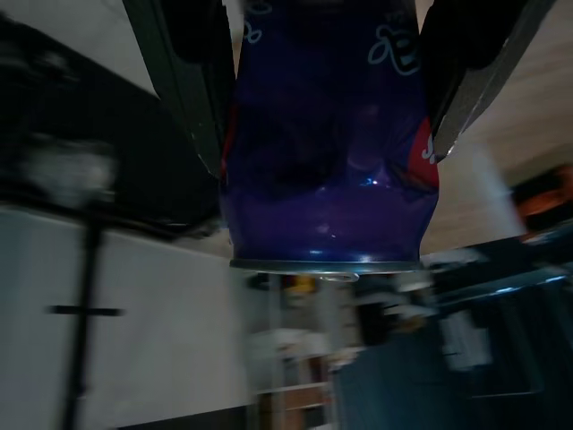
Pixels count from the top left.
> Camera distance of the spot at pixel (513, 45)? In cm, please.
Approximately 6.3 centimetres
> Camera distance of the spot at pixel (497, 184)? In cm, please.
Approximately 41.6 centimetres
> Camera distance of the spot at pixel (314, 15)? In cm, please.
Approximately 6.7 centimetres
